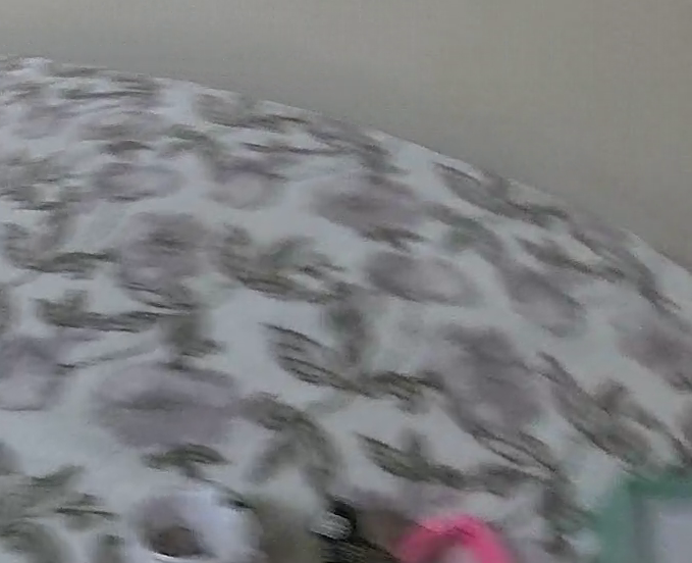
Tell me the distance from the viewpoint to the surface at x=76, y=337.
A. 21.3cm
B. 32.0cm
B
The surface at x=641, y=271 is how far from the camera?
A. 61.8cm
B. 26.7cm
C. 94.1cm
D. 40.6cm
D
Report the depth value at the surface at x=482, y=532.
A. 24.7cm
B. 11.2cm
A
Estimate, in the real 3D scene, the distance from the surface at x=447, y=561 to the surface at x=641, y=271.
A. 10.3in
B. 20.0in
A
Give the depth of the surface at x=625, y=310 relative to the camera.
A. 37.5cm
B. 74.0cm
A
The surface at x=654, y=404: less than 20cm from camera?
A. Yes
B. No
B
